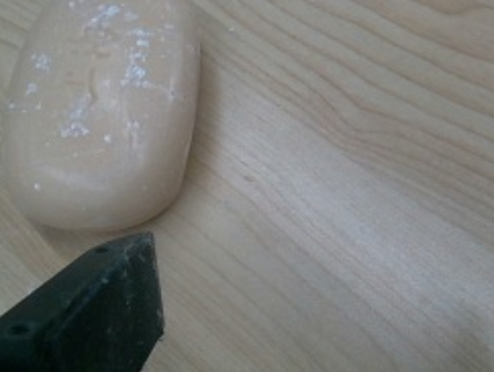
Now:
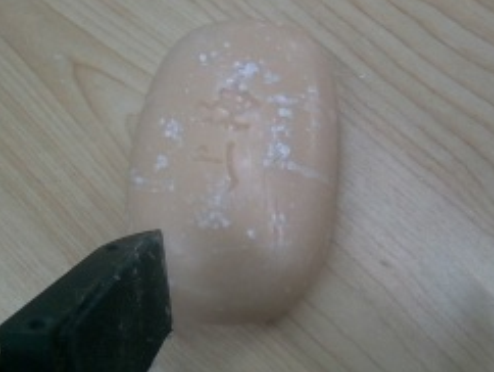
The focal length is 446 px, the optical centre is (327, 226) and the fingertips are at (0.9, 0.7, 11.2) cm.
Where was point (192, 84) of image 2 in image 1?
[61, 25]
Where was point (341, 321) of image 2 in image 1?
[207, 228]
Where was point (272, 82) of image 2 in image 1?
[132, 20]
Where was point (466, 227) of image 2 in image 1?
[320, 143]
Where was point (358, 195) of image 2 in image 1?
[225, 124]
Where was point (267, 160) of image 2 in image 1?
[125, 80]
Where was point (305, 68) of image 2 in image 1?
[162, 9]
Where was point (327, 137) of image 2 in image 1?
[182, 64]
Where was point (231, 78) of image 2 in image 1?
[95, 18]
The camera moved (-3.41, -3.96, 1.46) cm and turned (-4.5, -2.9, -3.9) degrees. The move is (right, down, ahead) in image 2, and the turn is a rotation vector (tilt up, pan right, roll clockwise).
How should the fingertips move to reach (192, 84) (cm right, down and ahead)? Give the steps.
Same point in image 1: (61, 25)
Lens distortion: small
With the camera's turn undone = (61, 25) rotated by (4.5, 2.9, 3.9) degrees = (96, -30)
Shift in y = -30 − 84 = -114 px
Pixels from centre = -30 − 226 = -256 px
Depth = (focal length × move down − pixels from centre × move ahead) ÷ shift = (446 × (-3.96) − (-256) × 1.46) ÷ (-114) = (-1766.16 − (-373.76)) ÷ (-114) = -1392.4 ÷ (-114) = 12.2 cm
Right of the camera = (x − centre x) × depth ÷ focal length = (192 − 327) × 12.2 ÷ 446 = -3.7 cm
Down from the camera = (y − centre y) × depth ÷ focal length = (84 − 226) × 12.2 ÷ 446 = -3.9 cm
From the fingertips = (right, down, depth) − fingertips = (-3.7, -3.9, 12.2) − (0.9, 0.7, 11.2) = (-4.6, -4.6, 1.0) cm
Is that point where the fingertips would close? no
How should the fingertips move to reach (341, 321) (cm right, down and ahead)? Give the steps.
Same point in image 1: (207, 228)
Lens distortion: small
With the camera's turn undone = (207, 228) rotated by (4.5, 2.9, 3.9) degrees = (232, 186)
Shift in y = 186 − 321 = -135 px
Pixels from centre = 186 − 226 = -40 px
Depth = (focal length × move down − pixels from centre × move ahead) ÷ shift = (446 × (-3.96) − (-40) × 1.46) ÷ (-135) = (-1766.16 − (-58.4)) ÷ (-135) = -1707.76 ÷ (-135) = 12.7 cm
Right of the camera = (x − centre x) × depth ÷ focal length = (341 − 327) × 12.7 ÷ 446 = 0.4 cm
Down from the camera = (y − centre y) × depth ÷ focal length = (321 − 226) × 12.7 ÷ 446 = 2.7 cm
From the fingertips = (right, down, depth) − fingertips = (0.4, 2.7, 12.7) − (0.9, 0.7, 11.2) = (-0.5, 2.0, 1.5) cm
Is that point where the fingertips would close? no
